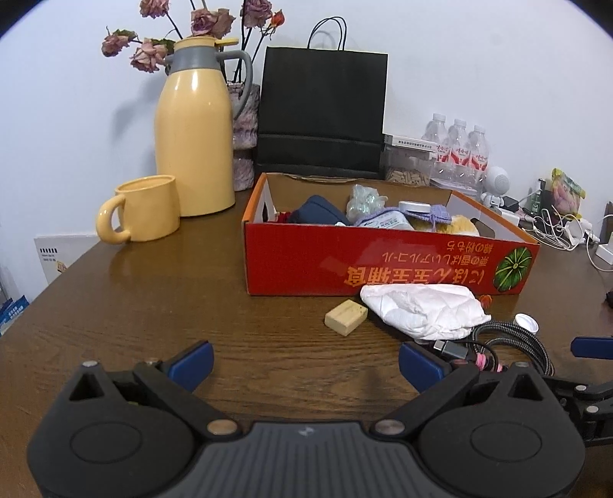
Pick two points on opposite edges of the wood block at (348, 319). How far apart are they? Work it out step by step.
True size ≈ 2.4 cm
Edge pixels: (336, 306), (356, 328)
Size in the image = √((356 - 336)² + (328 - 306)²) = 30 px
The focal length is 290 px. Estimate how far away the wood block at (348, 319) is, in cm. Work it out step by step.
Distance from the camera = focal length · true size / size in the image = 290 · 2.4 / 30 = 23.2 cm
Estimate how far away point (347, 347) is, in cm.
20.8
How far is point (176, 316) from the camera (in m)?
0.227
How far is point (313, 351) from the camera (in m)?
0.203
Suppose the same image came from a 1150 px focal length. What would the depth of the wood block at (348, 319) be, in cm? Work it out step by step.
Distance from the camera = focal length · true size / size in the image = 1150 · 2.4 / 30 = 92.0 cm
